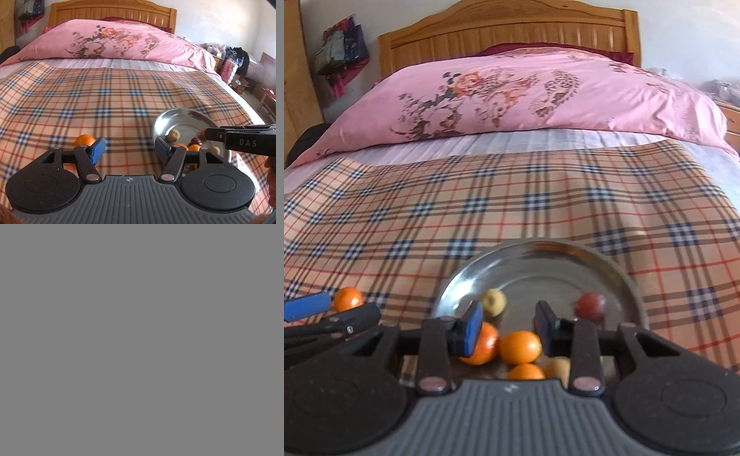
- the lone round orange mandarin near (84,140) depth (from camera): 222 mm
- estimated 3D distance, the tan plaid bedspread near (103,103) to the lone round orange mandarin near (84,140): 155 mm
- the point at (188,134) distance to camera: 303 mm
- depth reading for the point at (57,146): 232 mm
- nearer item, the point at (36,93) vs the point at (87,64): The point at (36,93)
- distance between the point at (87,64) and the point at (92,30): 255 mm
- farther target (the tan plaid bedspread near (103,103), the point at (92,30)): The point at (92,30)
- the point at (180,151) z distance from camera: 87 mm
